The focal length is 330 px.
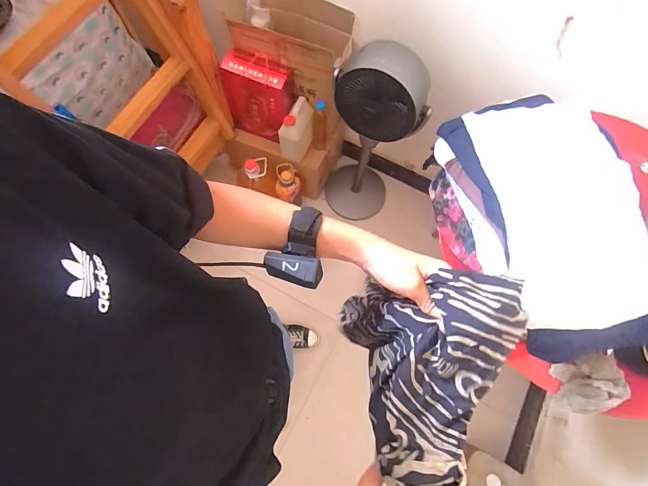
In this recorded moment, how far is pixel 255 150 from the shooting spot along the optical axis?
134.9 centimetres

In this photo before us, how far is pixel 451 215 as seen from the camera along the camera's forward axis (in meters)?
0.806

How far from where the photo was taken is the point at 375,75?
862mm

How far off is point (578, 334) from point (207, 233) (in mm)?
647

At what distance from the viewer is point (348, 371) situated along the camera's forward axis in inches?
54.42

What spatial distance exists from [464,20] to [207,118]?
2.890 feet

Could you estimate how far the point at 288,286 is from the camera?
1438 mm

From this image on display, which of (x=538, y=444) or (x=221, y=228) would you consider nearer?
(x=221, y=228)

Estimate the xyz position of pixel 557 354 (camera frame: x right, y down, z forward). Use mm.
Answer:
(427, 204, 610)

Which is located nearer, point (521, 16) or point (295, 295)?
point (521, 16)

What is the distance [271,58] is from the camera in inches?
42.20

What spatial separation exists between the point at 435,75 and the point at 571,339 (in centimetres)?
92.5

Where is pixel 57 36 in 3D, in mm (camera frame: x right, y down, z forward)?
(-704, -546, 881)

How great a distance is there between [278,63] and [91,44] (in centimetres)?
51.8

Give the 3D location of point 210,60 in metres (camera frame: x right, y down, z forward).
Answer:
(-0.346, -0.559, 1.021)

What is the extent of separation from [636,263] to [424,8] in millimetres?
843

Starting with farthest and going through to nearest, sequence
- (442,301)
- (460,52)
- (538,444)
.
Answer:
(538,444), (460,52), (442,301)

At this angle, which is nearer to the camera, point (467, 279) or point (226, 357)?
point (467, 279)

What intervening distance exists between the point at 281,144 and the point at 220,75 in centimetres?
31.6

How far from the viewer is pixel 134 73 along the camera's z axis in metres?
1.093

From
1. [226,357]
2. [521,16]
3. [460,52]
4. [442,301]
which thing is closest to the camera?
[442,301]

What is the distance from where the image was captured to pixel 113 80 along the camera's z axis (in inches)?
40.16

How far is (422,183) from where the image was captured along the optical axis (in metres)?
1.546
